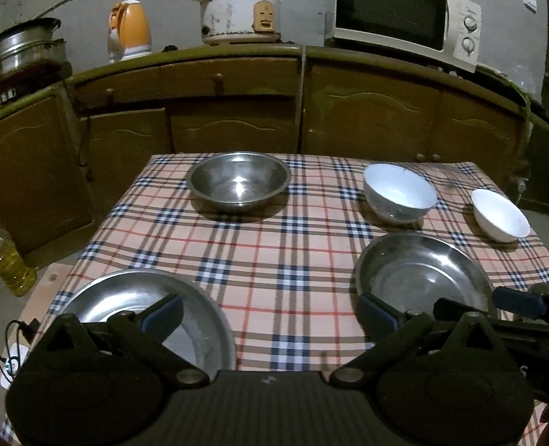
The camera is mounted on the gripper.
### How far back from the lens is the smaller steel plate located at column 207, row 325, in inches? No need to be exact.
About 10 inches

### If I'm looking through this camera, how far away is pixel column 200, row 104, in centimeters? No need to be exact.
About 68 centimeters

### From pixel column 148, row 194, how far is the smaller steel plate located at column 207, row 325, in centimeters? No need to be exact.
About 30 centimeters

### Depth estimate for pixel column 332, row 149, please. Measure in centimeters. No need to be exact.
About 73 centimeters

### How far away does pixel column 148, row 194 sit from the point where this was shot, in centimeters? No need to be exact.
About 46 centimeters

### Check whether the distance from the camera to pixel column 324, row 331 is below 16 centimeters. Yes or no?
No

